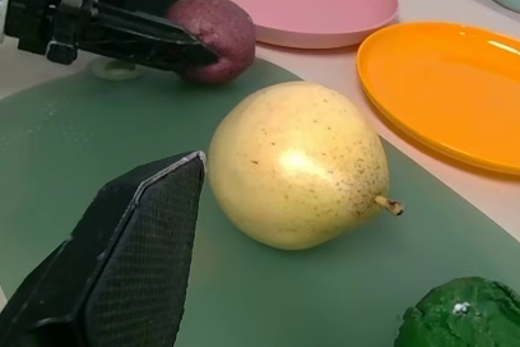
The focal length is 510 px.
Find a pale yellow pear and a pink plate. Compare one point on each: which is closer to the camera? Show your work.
Pale yellow pear: at (300, 167), depth ≈ 19.1 cm
Pink plate: at (307, 0), depth ≈ 47.3 cm
Depths: 19.1 < 47.3
Closer to the camera: pale yellow pear
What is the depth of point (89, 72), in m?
0.313
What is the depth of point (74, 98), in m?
0.289
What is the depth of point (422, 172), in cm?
30.0
